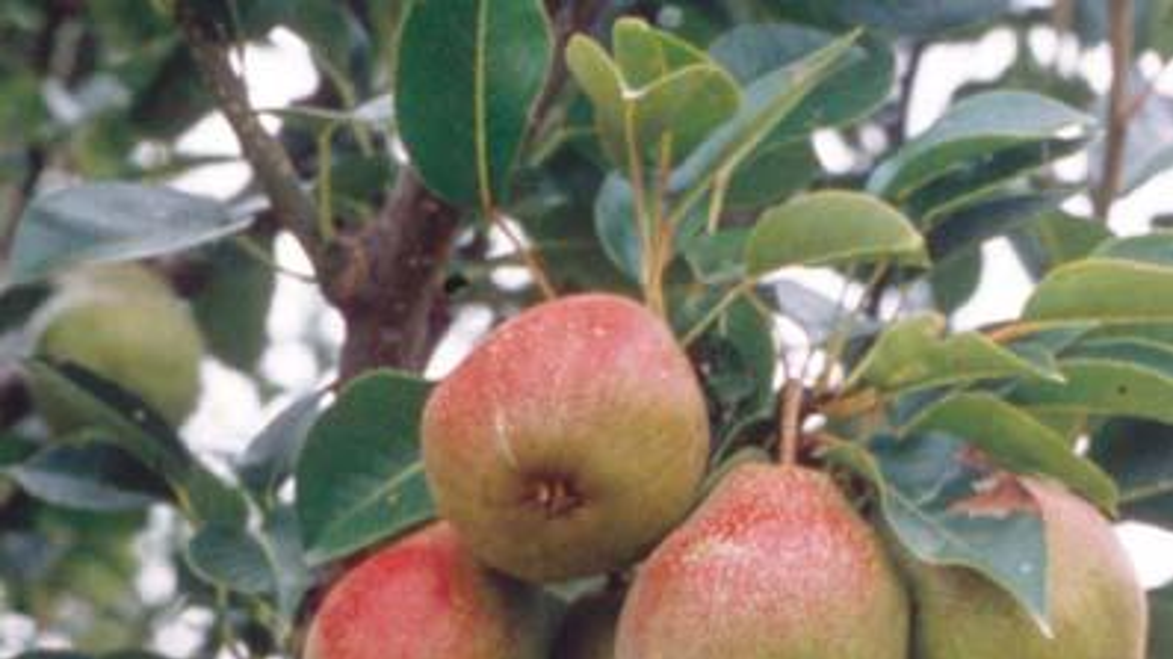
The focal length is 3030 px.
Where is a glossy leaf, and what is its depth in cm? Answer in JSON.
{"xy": [113, 226], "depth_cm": 87.2}
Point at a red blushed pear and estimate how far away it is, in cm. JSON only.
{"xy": [763, 639], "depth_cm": 67.9}
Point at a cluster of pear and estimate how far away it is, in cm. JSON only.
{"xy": [713, 645], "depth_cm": 67.9}
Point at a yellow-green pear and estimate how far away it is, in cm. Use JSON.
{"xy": [1011, 648], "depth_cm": 69.3}
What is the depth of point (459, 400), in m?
0.72
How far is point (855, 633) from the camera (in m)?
0.69
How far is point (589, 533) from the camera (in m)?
0.72
